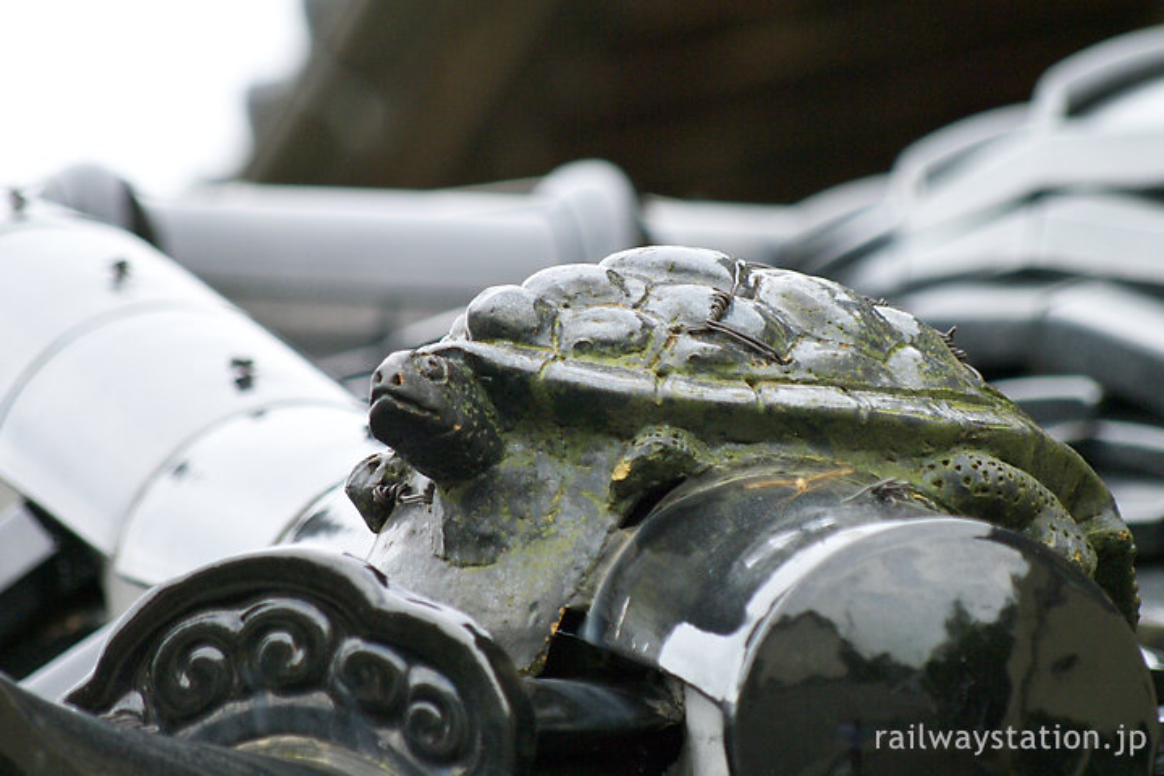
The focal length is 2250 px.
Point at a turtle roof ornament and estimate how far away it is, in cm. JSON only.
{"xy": [686, 408], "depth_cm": 82.5}
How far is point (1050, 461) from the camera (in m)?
0.89
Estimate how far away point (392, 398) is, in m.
0.79
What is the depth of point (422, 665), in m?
0.74
